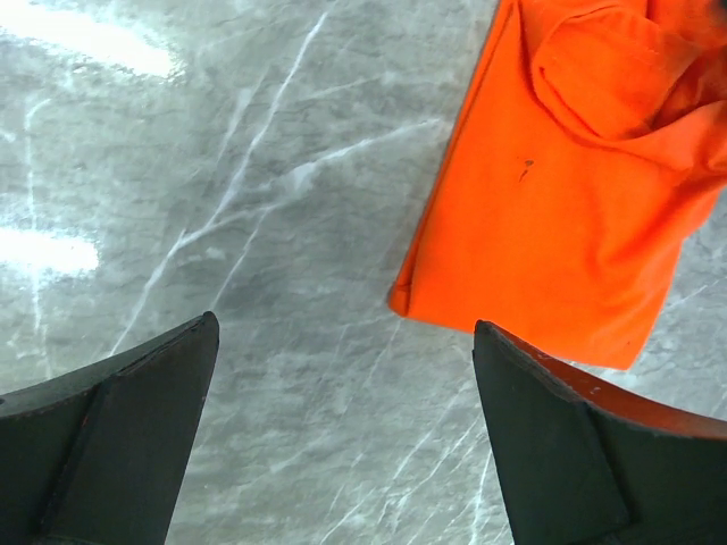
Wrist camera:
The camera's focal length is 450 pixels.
- Is the spot at (214,16) more distant from the camera than 9.5 cm? (yes/no)
= Yes.
- What is the direct line distance between the spot at (591,168) and the orange t-shirt at (568,217)? (in cm)
= 3.1
- Quick sanity check: the orange t-shirt at (568,217) more than 17 cm out from the camera? (yes/no)
= Yes.
- How far does the camera sit from the spot at (258,437)? (in cm)
= 25.4
- Could you estimate how far the spot at (591,168) is from the camera? (in cm)
= 26.4
- Camera-to-spot at (247,41) range? (in cm)
= 19.3
